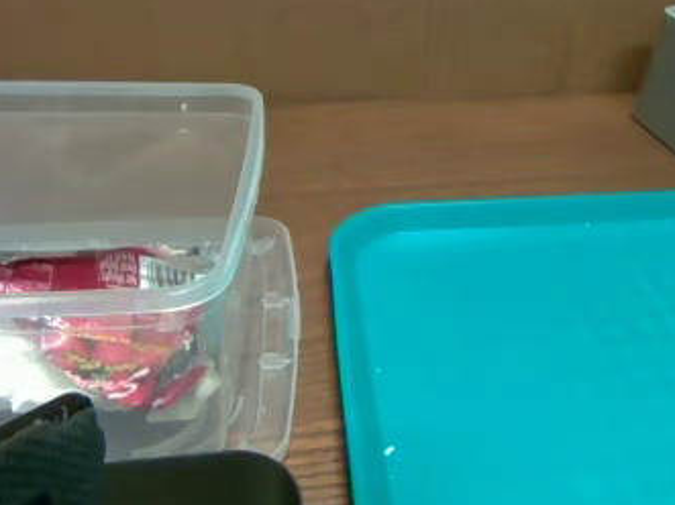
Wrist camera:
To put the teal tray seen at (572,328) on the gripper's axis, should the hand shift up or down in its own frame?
down
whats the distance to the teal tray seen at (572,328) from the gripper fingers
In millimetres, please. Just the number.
280
